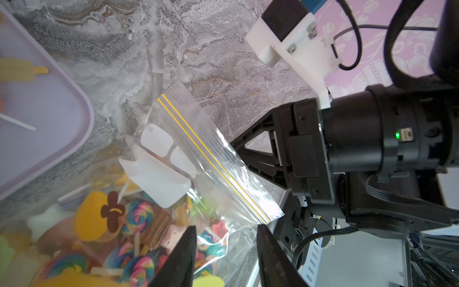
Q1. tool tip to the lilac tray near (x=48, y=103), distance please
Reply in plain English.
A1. The Euclidean distance from the gripper fingertips to the lilac tray near (x=48, y=103) is 16.5 centimeters.

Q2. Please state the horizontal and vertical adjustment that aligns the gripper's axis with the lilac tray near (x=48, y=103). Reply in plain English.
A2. The sideways and vertical offset from the gripper's axis to the lilac tray near (x=48, y=103) is 14.2 centimeters to the left and 5.6 centimeters up.

